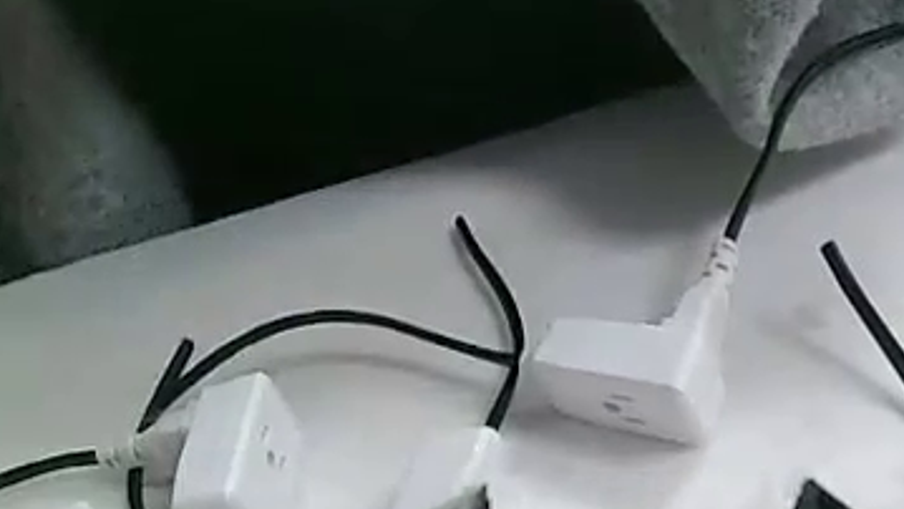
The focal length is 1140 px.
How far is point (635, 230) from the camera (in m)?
0.322
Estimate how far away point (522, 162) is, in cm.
35.3
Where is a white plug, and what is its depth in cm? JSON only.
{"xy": [643, 379], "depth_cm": 26.6}
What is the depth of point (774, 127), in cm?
31.2
